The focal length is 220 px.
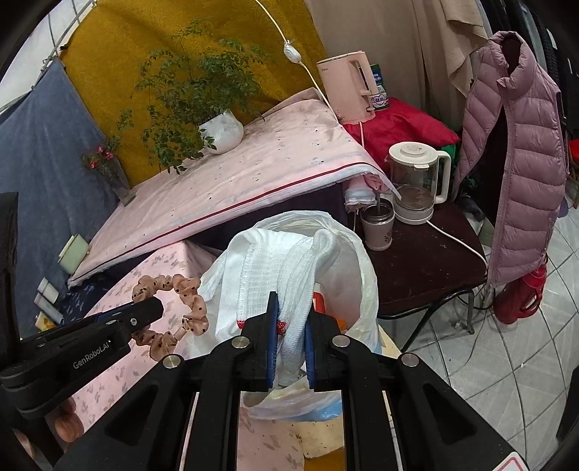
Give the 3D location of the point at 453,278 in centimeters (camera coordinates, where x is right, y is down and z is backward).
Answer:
(40.3, 8.6, -44.4)

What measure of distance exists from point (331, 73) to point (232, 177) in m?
0.458

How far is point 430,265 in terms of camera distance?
0.494 metres

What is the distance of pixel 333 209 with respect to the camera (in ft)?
1.997

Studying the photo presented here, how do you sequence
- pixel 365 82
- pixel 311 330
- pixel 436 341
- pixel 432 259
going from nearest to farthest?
pixel 311 330, pixel 432 259, pixel 365 82, pixel 436 341

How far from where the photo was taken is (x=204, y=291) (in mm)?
303

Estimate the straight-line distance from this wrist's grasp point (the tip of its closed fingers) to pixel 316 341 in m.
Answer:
0.049

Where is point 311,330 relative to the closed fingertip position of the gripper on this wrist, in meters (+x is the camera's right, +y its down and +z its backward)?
(0.007, -0.001, 0.041)

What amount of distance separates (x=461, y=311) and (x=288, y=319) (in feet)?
3.311

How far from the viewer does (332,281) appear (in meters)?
0.380

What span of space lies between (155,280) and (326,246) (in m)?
0.142

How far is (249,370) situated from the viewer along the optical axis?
0.067 metres

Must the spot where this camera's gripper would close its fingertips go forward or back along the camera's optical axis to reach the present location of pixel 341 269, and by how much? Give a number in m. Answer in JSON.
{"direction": "forward", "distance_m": 0.203}

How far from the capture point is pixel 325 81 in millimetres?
593

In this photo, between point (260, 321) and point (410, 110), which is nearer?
point (260, 321)

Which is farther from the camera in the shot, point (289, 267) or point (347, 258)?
point (347, 258)

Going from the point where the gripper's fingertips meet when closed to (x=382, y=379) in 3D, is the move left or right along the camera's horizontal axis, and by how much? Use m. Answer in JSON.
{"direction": "right", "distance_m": 0.031}

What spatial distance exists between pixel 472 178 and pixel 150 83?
1.165 m

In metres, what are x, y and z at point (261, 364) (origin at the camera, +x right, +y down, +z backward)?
(-0.010, 0.042, -0.070)

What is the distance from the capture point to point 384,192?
0.402 metres

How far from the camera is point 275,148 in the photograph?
558 mm

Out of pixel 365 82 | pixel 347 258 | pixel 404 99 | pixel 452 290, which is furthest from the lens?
pixel 404 99

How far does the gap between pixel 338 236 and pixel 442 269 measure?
0.383 meters

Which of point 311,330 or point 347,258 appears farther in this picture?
point 347,258

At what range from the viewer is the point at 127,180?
1090 mm

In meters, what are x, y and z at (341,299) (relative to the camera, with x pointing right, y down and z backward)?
(0.089, 0.098, -0.384)

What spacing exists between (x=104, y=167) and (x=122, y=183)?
156 millimetres
